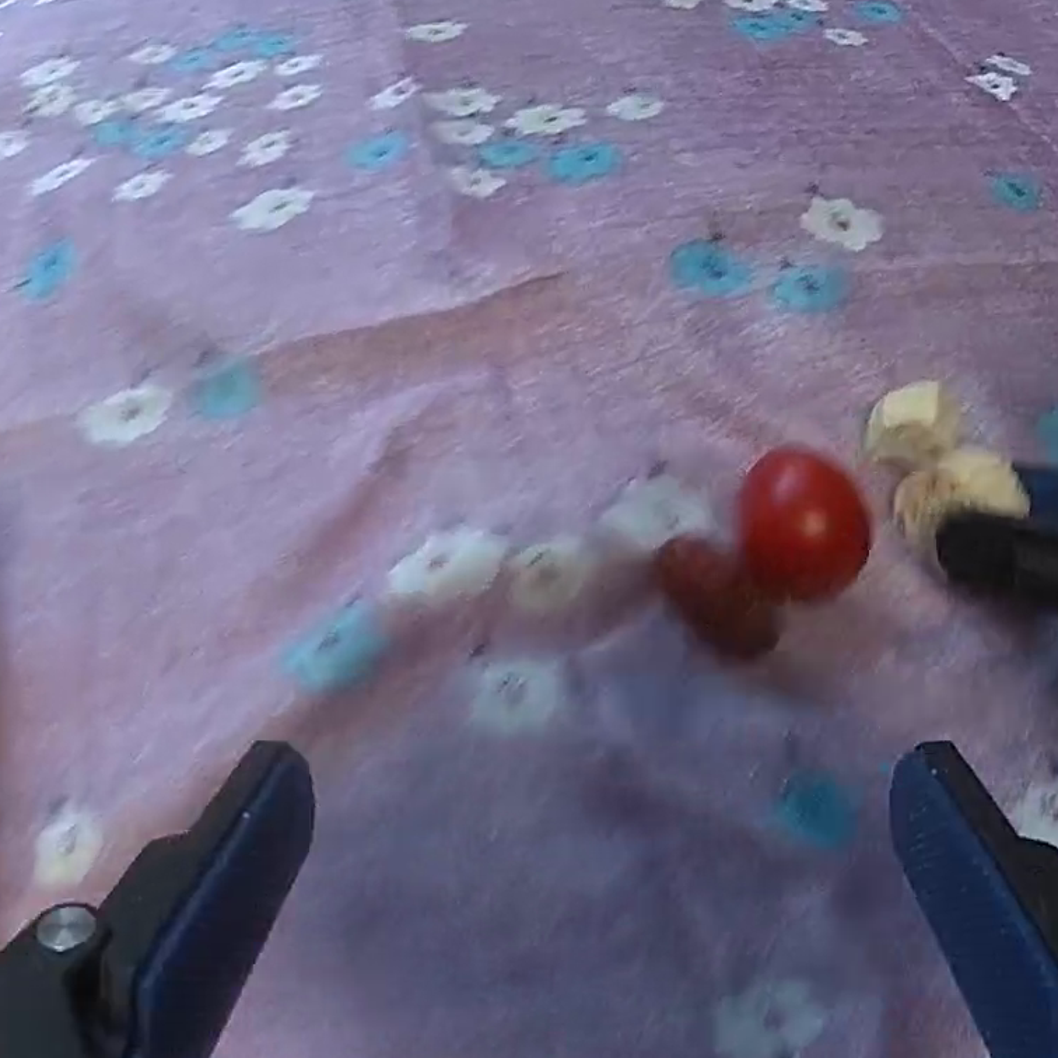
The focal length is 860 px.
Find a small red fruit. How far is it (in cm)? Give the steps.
Location: (802, 517)
Opposite edges: (803, 449), (803, 601)
Apparent size = 601 − 449 = 152 px
Real size ≈ 3.1 cm
Distance from the camera = focal length × real size / apparent size = 860 × 3.1 / 152 = 17.5 cm
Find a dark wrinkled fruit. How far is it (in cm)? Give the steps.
Location: (708, 587)
Opposite edges: (671, 541), (762, 655)
Apparent size = √((762 − 671)² + (655 − 541)²) = 146 px
Real size ≈ 3.0 cm
Distance from the camera = focal length × real size / apparent size = 860 × 3.0 / 146 = 17.7 cm
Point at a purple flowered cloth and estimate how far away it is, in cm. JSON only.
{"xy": [304, 295], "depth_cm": 23.1}
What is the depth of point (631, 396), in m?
0.212
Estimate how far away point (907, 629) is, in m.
0.182
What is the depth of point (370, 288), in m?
0.231
